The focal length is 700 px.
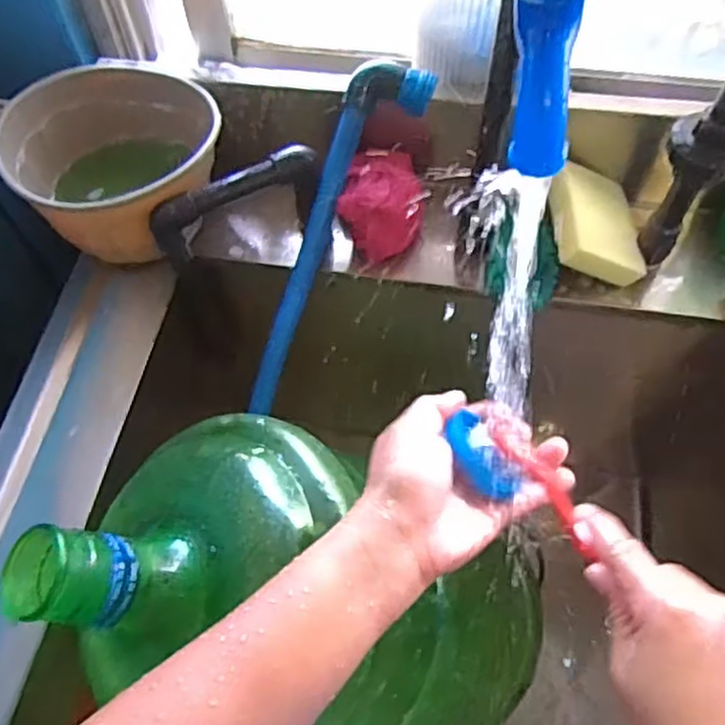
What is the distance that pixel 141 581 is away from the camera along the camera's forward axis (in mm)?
421

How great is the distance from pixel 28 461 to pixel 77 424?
0.049 meters

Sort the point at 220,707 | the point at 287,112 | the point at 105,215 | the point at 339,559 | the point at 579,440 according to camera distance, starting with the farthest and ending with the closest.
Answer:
the point at 579,440 > the point at 287,112 > the point at 105,215 > the point at 339,559 > the point at 220,707

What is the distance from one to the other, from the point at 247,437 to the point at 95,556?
0.137 meters

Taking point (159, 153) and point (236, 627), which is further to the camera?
point (159, 153)

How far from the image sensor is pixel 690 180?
52.9 centimetres

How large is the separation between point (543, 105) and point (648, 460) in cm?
70.1

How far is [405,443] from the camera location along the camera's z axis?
37.4 centimetres

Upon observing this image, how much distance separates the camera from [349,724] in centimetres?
43.9

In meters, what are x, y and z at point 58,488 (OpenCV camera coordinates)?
(-0.250, 0.104, 0.559)

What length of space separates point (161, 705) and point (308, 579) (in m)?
0.085

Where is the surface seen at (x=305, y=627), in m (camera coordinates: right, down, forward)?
(-0.028, 0.125, 0.327)

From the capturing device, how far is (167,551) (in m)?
0.432

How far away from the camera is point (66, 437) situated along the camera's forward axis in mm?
582

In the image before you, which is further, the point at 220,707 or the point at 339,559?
the point at 339,559

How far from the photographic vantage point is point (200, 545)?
44.3 centimetres

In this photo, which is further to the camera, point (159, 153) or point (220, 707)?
point (159, 153)

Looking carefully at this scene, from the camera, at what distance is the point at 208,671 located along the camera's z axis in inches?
12.30

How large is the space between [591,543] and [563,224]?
0.976ft

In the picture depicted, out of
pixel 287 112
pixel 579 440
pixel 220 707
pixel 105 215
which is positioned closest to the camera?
pixel 220 707

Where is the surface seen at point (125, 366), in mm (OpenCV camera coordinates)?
(-209, 5, 604)

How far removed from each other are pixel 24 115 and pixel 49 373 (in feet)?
0.744

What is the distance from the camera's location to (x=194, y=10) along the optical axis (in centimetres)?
73.0
